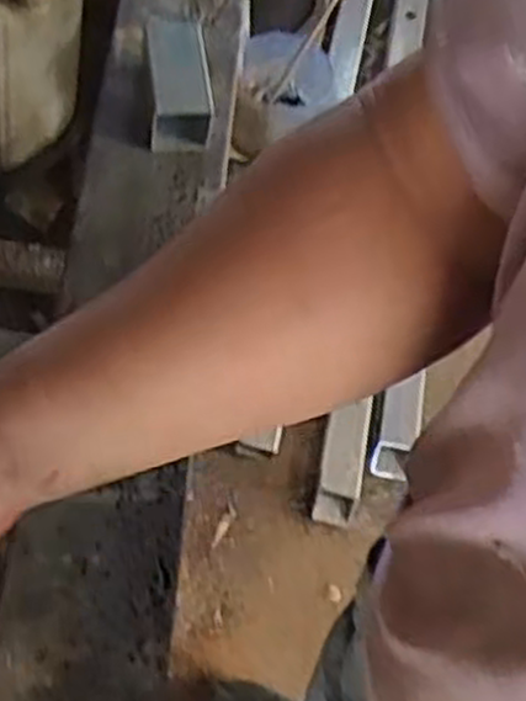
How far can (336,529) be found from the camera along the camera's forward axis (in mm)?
1407

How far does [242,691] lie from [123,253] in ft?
2.718

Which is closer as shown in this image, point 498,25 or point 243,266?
point 498,25

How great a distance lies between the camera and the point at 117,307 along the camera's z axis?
1.347 feet

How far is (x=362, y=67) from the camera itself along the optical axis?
5.951ft

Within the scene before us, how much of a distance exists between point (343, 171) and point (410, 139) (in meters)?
0.028

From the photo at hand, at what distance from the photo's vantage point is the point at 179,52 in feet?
2.174

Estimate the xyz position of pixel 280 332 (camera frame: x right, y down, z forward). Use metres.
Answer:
(0.007, -0.008, 0.407)

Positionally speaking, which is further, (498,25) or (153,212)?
(153,212)

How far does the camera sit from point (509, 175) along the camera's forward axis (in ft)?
1.103

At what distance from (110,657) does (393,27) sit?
5.315 feet

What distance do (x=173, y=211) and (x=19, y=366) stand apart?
0.256 meters

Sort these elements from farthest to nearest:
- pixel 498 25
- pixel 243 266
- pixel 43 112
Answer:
1. pixel 43 112
2. pixel 243 266
3. pixel 498 25

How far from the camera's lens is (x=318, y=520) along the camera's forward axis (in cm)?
140.3

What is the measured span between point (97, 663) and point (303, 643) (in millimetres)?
873

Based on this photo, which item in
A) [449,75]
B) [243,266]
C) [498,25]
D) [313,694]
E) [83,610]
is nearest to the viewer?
[498,25]

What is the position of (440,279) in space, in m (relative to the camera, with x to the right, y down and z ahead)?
(0.071, -0.029, 0.403)

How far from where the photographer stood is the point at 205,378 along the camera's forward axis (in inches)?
16.38

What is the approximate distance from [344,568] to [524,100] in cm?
116.0

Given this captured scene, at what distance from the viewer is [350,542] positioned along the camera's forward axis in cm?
140.7

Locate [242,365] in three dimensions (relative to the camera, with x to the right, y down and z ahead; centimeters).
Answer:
(-0.9, 0.6, 41.4)

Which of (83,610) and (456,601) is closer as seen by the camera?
(456,601)

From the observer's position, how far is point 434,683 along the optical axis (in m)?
0.369
